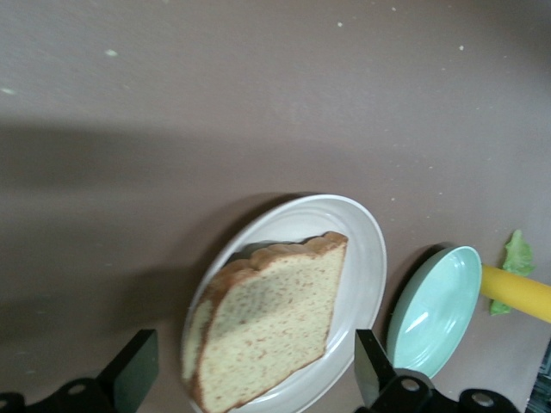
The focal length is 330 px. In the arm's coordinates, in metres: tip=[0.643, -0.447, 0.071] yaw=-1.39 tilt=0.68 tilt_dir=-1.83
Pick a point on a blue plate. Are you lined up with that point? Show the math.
Blue plate: pixel (436, 303)
Where the gripper would land if it went straight down: (225, 303)
Offset right in the image ≈ 0.332 m
Offset up in the image ≈ -0.170 m
Image right, in the arm's axes = (cos(yaw), sin(yaw)) = (cos(-1.39), sin(-1.39)) = (0.180, -0.984)
Image up, in the arm's axes = (-sin(yaw), cos(yaw)) = (0.984, 0.180)
Move = offset right · image right + offset up · image up = 0.332 · (0.180, -0.984) + (-0.170) · (0.984, 0.180) = (-0.108, -0.357) m
Target = tip + move = (0.643, -0.447) + (-0.108, -0.357) = (0.535, -0.804) m
Distance to move = √((-0.108)² + (-0.357)²) = 0.373 m
Lined up (within 0.02 m)? 0.373 ≥ 0.02, so no
